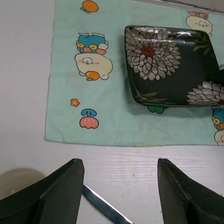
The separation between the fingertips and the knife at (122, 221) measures 25 cm.
